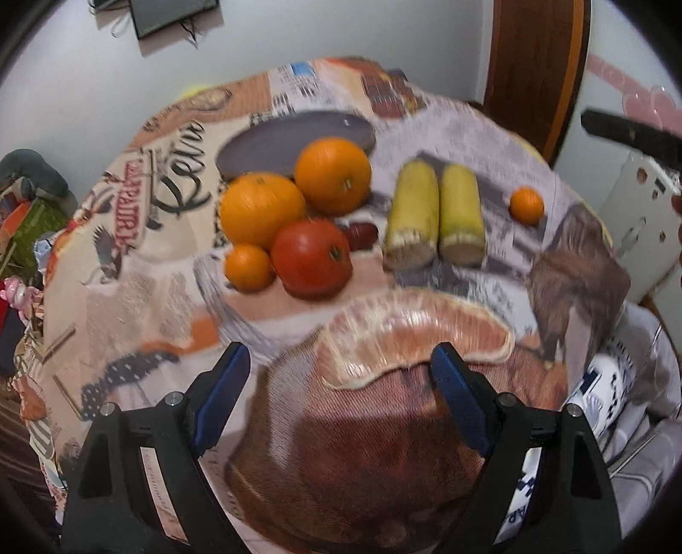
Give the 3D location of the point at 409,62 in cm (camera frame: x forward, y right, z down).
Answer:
(124.7, 43.6, -137.7)

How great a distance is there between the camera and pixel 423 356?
121 millimetres

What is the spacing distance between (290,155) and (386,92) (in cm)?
29.5

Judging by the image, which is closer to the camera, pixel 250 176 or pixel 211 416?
pixel 211 416

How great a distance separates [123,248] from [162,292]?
0.09 meters

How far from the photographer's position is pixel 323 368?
0.415 ft

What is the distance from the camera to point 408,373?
0.12 metres

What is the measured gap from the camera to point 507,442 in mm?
50

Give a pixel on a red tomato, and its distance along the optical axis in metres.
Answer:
(312, 258), 0.147 metres

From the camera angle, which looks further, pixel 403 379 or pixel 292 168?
pixel 292 168

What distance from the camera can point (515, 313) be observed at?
0.451ft

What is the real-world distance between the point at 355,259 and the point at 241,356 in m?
0.11

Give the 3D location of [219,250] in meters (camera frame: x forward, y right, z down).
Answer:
(0.204, -0.103, -0.020)

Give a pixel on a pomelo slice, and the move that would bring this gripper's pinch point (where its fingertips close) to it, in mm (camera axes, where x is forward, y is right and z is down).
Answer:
(416, 333), offset (-5, 37, -6)

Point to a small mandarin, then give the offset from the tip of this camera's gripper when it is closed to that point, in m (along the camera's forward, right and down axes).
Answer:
(248, 267), offset (0.033, -0.061, -0.039)

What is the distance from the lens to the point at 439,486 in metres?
0.09

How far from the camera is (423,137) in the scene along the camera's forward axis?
0.30 meters

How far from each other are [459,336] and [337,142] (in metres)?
0.17

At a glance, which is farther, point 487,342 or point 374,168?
point 374,168

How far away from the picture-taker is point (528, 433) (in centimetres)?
5.0
